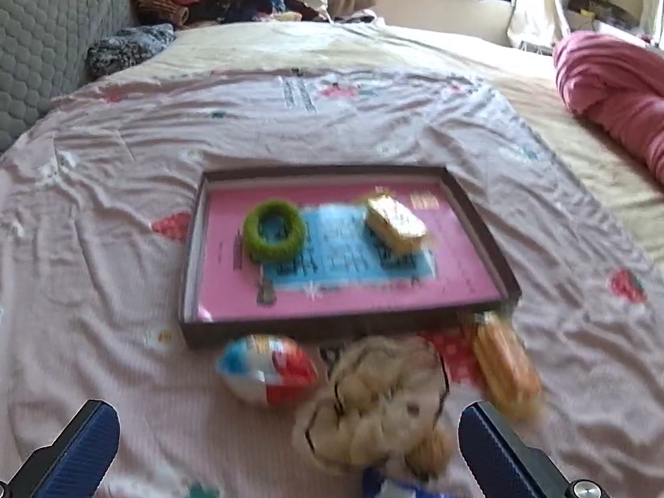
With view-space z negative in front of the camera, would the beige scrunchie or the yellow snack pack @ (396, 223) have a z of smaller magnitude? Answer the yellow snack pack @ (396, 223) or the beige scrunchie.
the beige scrunchie

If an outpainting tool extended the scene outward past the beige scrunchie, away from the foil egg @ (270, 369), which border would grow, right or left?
right

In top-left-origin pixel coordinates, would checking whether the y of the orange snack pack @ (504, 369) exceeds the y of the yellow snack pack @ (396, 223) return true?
yes

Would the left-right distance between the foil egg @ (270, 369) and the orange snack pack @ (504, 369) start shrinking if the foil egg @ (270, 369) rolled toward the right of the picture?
yes

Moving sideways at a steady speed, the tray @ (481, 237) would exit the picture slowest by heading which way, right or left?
left

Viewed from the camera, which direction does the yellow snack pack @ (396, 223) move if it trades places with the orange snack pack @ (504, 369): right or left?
right

